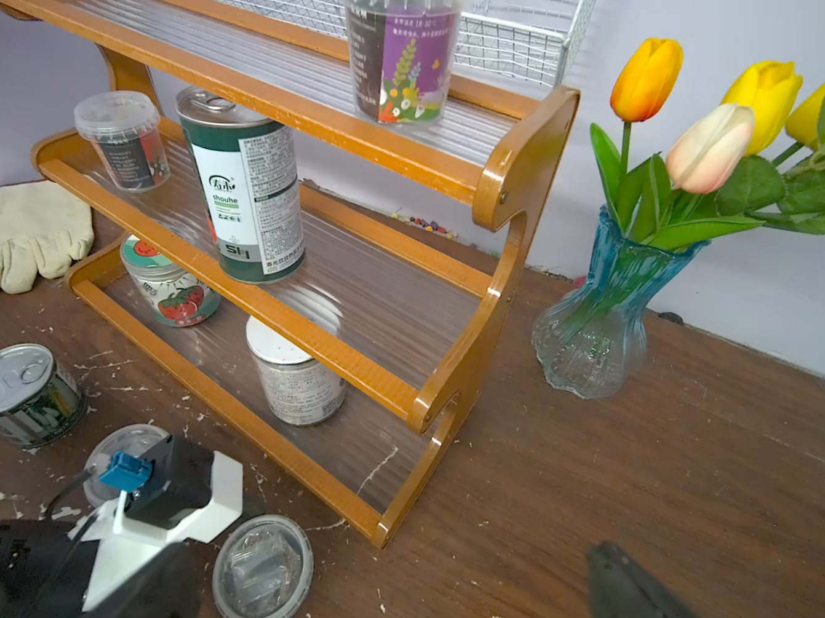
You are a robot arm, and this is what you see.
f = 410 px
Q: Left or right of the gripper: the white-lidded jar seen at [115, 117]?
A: left
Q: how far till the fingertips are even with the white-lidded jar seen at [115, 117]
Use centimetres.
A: 35.2 cm
